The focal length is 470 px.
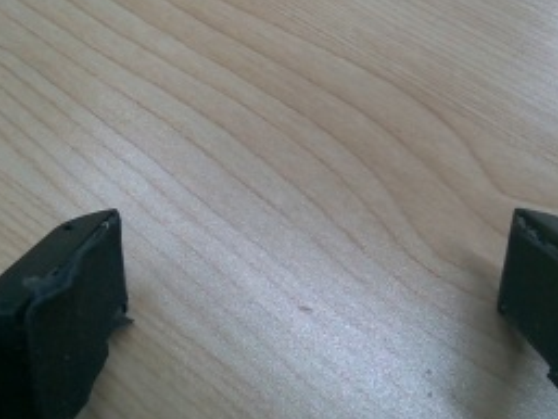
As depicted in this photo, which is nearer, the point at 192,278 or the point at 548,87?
the point at 192,278

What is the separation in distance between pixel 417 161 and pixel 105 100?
8.5 cm

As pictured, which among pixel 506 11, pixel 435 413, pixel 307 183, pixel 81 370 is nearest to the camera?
pixel 81 370

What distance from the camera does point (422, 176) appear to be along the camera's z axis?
11.9 cm

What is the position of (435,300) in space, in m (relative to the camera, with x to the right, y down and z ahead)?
(0.034, 0.020, 0.104)

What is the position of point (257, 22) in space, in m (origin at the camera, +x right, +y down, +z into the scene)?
(-0.007, -0.057, 0.144)

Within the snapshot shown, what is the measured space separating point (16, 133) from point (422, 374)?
0.379 ft

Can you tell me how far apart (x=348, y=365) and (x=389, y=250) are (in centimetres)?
2.8

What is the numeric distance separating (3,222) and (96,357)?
53 millimetres

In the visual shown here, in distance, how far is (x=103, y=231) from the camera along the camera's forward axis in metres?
0.081

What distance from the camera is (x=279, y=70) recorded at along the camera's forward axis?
13.5cm

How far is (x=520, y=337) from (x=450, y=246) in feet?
0.078

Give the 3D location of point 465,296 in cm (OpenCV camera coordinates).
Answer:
(4.1, 1.9, 10.5)

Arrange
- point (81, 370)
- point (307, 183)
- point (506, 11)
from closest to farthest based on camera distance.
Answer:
1. point (81, 370)
2. point (307, 183)
3. point (506, 11)

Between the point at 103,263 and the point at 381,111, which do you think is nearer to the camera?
the point at 103,263

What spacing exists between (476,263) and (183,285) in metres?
0.067

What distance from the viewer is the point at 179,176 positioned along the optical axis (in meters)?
0.118

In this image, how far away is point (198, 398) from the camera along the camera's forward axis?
9.4cm

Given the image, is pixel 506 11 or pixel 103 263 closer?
pixel 103 263

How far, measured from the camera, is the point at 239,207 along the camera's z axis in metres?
0.114

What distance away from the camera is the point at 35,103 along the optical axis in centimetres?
12.8

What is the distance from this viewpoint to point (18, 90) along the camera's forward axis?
130mm

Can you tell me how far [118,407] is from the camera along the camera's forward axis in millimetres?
93
